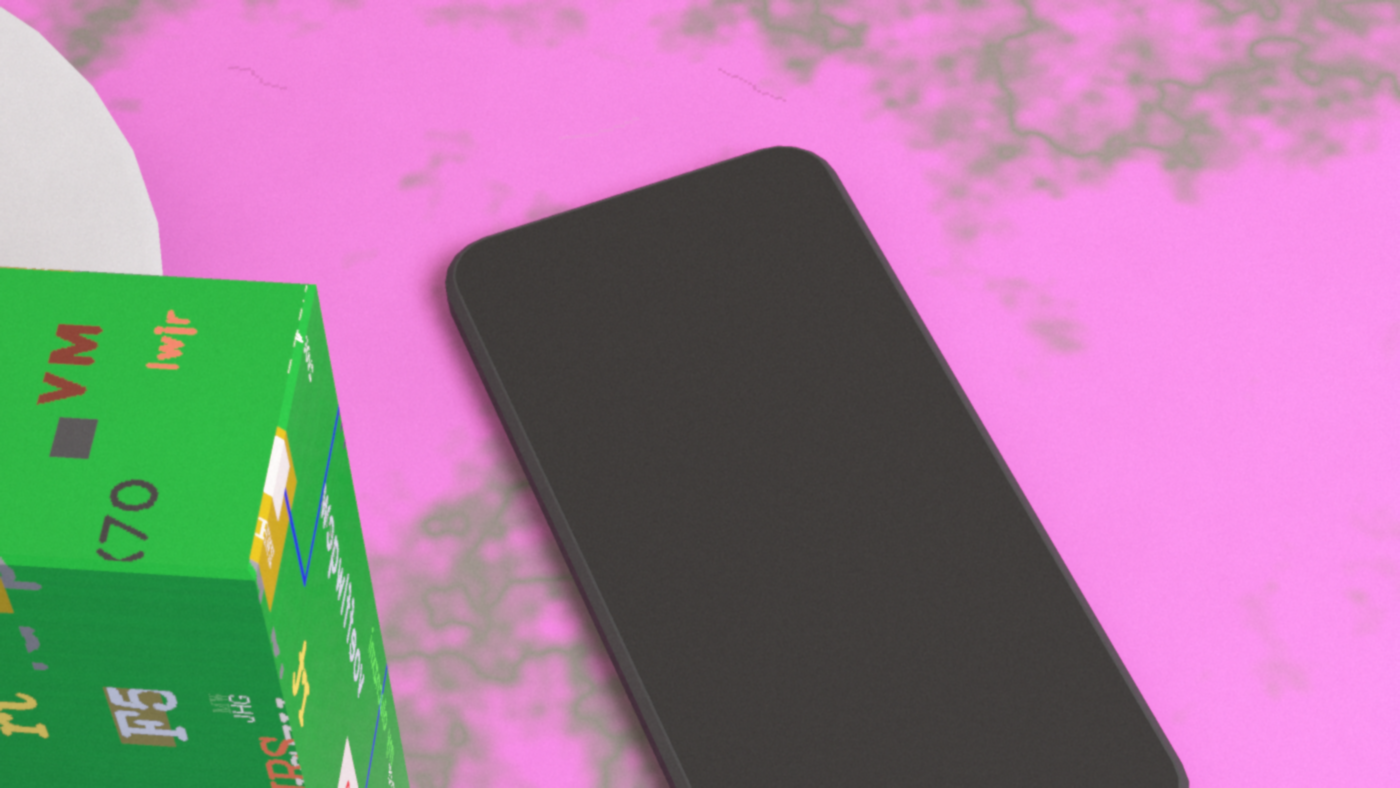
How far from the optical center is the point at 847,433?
511 mm

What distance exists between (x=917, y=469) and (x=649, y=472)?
46 millimetres

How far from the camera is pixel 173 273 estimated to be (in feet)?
1.788

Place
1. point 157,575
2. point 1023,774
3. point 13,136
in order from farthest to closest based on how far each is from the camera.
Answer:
point 13,136 → point 1023,774 → point 157,575

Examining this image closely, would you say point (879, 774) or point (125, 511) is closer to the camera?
point (125, 511)

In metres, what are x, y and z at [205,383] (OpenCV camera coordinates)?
(-0.053, -0.001, 0.319)

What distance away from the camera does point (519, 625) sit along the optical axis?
19.60 inches

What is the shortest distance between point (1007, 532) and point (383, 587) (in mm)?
106

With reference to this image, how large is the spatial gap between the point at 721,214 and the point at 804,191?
0.016 meters

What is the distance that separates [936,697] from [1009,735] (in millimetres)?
13

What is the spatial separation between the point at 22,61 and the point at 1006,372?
192 mm

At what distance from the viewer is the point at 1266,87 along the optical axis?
1.867 feet

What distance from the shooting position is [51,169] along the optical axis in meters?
0.540

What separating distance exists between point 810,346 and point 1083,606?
0.230 ft

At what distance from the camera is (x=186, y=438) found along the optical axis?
314mm

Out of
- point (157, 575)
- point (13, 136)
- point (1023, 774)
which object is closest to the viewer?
point (157, 575)

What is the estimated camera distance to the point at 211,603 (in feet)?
1.012

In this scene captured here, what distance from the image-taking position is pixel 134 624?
1.027ft

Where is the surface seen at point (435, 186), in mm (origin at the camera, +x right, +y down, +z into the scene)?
(-50, -39, 557)

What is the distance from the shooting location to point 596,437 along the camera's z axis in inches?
20.12

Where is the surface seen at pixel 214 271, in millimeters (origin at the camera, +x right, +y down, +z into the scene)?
(-89, -23, 545)

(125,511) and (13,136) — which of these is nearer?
(125,511)
